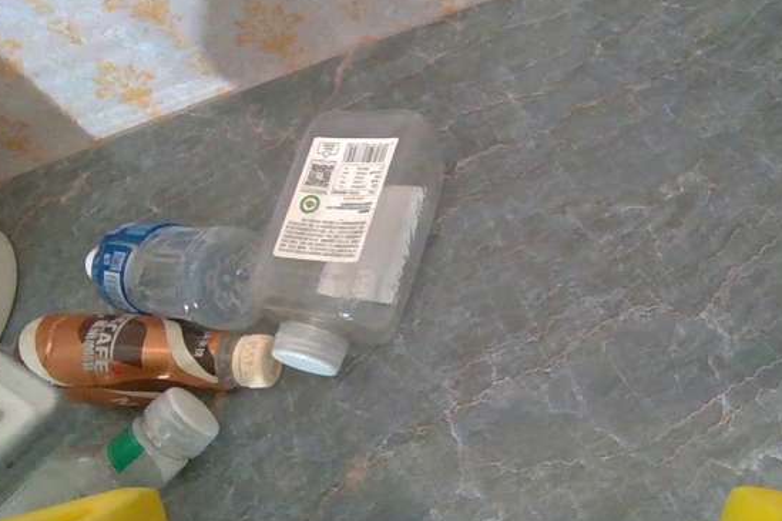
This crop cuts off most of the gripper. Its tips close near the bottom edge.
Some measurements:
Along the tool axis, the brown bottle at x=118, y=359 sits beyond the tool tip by 213 millimetres.
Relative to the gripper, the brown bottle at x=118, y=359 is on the left.
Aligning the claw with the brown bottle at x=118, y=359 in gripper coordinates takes 192 millimetres left and 101 millimetres down.
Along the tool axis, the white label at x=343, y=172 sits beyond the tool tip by 269 millimetres.
